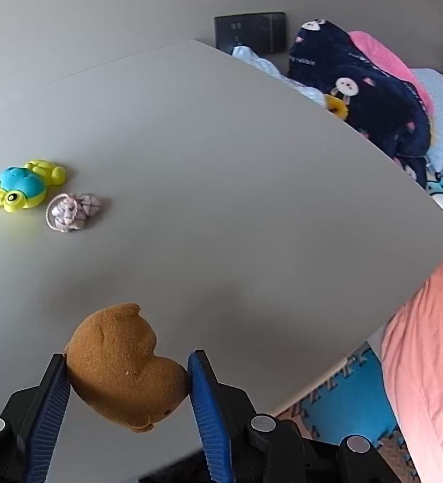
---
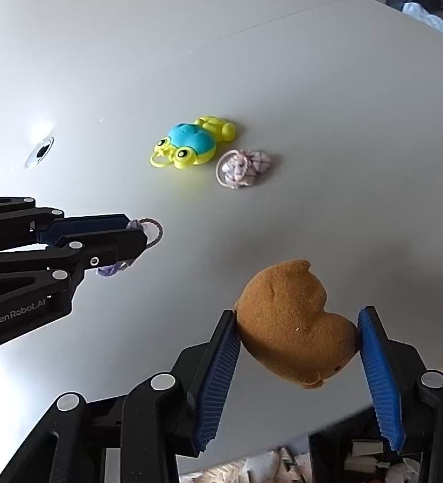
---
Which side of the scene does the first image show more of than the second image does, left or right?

right

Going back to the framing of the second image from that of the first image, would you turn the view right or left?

left

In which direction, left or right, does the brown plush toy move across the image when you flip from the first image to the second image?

right

